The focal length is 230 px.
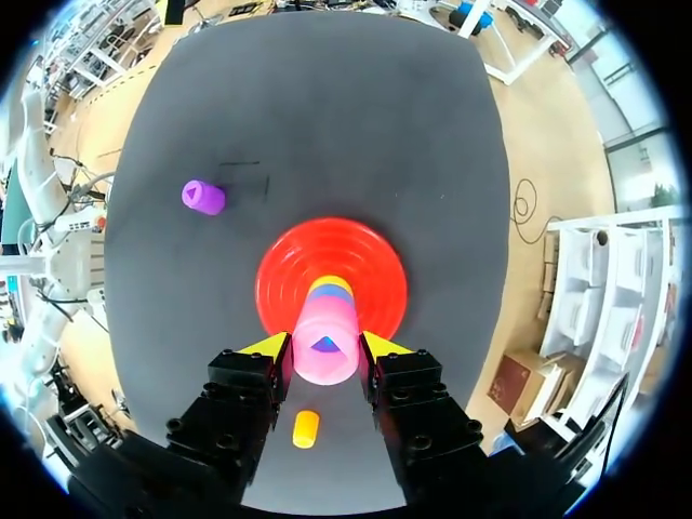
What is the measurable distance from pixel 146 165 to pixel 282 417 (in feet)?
1.528

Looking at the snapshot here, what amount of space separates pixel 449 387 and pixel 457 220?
23.8 cm

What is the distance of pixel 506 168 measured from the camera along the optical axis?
0.248 metres

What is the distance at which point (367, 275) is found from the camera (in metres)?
0.240

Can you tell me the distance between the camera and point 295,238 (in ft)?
0.800

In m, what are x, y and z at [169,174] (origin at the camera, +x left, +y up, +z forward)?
(0.253, 0.121, 0.271)

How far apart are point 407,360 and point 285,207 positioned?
0.224 metres

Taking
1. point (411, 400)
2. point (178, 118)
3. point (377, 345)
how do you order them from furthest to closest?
point (178, 118), point (377, 345), point (411, 400)

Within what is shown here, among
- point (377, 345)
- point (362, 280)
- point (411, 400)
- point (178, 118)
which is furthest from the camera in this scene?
point (178, 118)

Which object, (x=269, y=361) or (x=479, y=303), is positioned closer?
(x=269, y=361)

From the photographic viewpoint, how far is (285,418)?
27.1cm

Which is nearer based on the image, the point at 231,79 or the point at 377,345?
the point at 377,345

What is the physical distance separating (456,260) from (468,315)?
0.253ft

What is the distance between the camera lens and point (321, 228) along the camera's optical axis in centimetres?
24.3

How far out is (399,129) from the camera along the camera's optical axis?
0.256m

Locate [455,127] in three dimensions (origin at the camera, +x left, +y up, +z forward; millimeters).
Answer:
(-170, 176, 251)

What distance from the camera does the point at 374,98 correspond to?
0.840ft

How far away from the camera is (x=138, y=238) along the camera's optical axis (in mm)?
277

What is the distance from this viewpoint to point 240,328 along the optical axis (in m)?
0.271

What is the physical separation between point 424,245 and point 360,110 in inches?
7.57

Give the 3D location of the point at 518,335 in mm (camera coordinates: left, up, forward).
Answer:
(-1021, -459, 895)

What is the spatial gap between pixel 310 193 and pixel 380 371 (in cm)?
22.3
